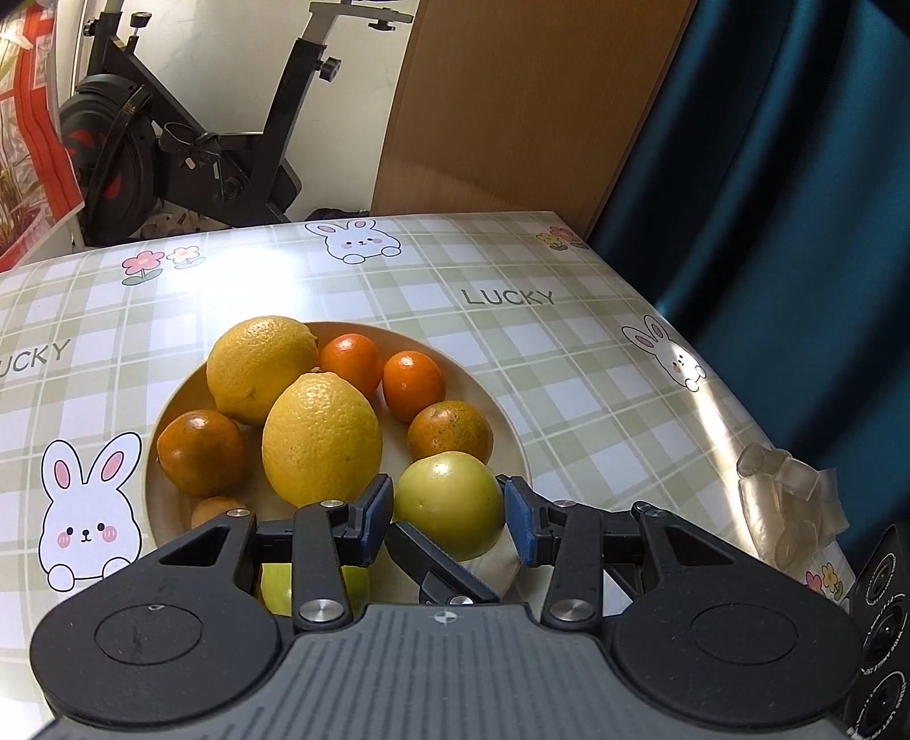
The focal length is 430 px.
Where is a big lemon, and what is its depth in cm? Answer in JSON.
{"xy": [320, 435], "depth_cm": 16.3}
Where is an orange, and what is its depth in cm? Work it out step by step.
Position in the image: (412, 378)
Edge pixels: (385, 400), (436, 364)
Span in the image = √((436 − 385)² + (400 − 364)²) = 62 px
True span ≈ 3.4 cm
Depth = focal length × true span ÷ span in the image = 430 × 3.4 ÷ 62 = 23.6 cm
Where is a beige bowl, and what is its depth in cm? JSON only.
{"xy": [169, 510], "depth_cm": 15.8}
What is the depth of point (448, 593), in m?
0.121
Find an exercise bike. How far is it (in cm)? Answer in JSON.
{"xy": [137, 147], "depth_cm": 68.4}
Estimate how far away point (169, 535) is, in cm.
14.9
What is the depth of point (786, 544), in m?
0.216
